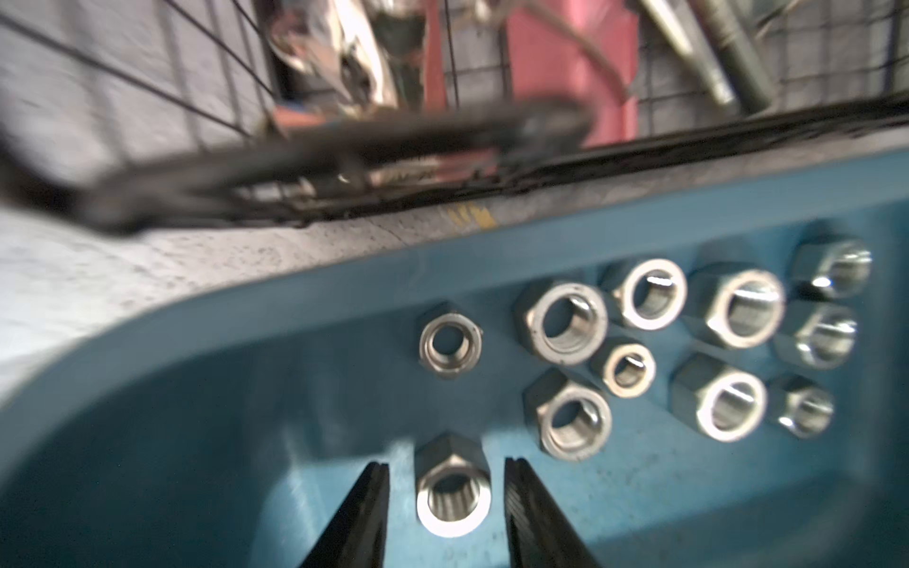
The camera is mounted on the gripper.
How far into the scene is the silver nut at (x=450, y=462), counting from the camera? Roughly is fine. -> Approx. 10cm
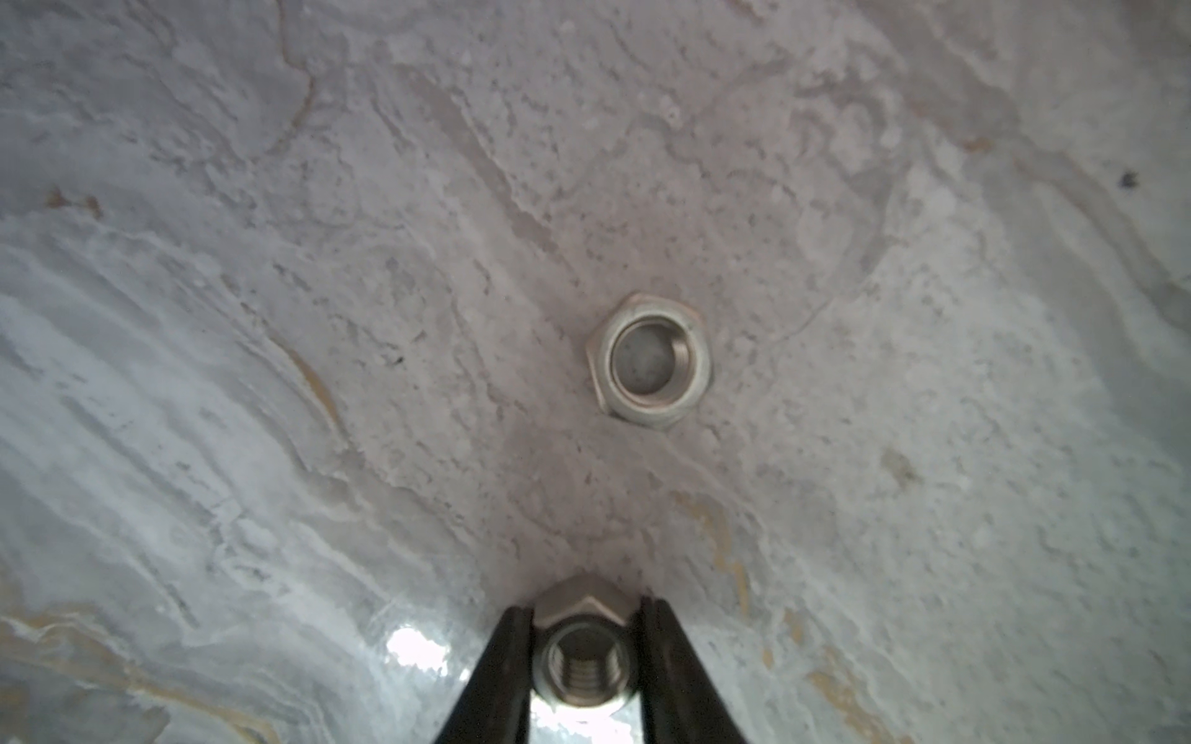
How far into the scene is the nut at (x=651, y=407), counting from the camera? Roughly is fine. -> Approx. 8cm
